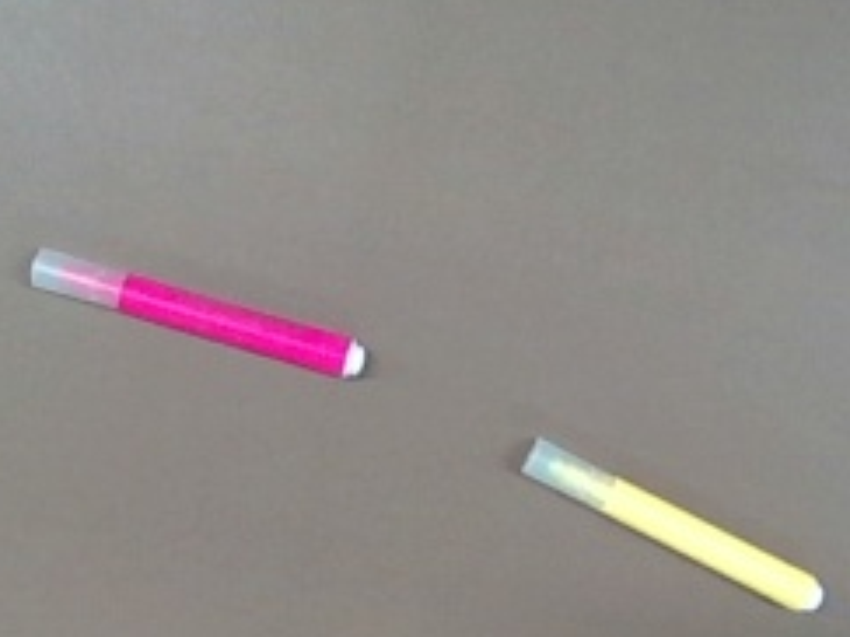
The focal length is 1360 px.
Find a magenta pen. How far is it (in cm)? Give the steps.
Pixel: (302, 344)
Edges: (32, 264), (364, 363)
Apparent size = √((364 - 32)² + (363 - 264)²) = 346 px
Real size ≈ 13.6 cm
Distance = focal length × real size / apparent size = 1360 × 13.6 / 346 = 53.5 cm
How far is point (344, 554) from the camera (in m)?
0.552
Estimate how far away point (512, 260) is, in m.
0.530
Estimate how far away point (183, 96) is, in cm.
52.1
